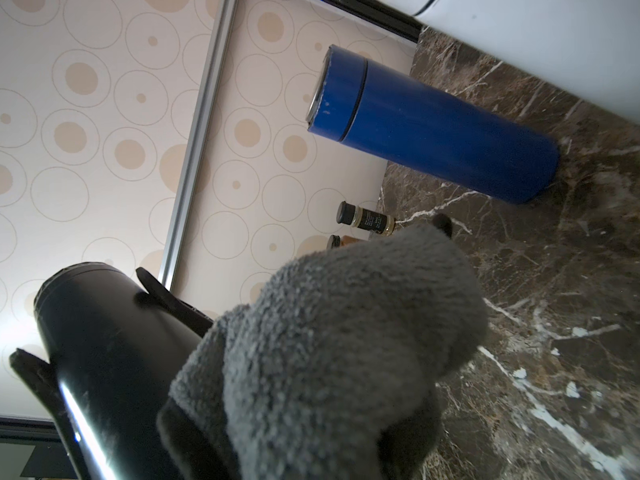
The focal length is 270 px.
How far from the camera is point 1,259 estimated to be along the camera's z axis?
1.776ft

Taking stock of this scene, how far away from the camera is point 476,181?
0.25 metres

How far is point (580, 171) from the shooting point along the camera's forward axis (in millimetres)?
223

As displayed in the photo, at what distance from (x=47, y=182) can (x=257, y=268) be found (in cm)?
45.9

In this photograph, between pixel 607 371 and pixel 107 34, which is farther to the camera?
pixel 107 34

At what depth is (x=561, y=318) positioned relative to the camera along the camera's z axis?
212 millimetres

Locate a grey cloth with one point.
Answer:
[341, 333]

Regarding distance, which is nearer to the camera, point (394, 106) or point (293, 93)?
point (394, 106)

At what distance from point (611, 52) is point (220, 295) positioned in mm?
659

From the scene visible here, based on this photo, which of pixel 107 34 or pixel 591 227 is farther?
pixel 107 34

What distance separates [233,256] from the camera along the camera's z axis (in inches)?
24.70

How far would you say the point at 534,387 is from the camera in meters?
0.22

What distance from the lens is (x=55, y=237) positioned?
0.56 m

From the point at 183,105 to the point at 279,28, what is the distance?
269 mm

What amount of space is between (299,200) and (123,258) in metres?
0.41

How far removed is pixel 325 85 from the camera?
19.6 cm

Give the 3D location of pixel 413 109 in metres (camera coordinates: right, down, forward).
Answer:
(0.073, -0.095, 0.210)

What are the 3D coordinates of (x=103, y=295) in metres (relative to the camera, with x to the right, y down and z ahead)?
(-0.134, 0.032, 0.164)
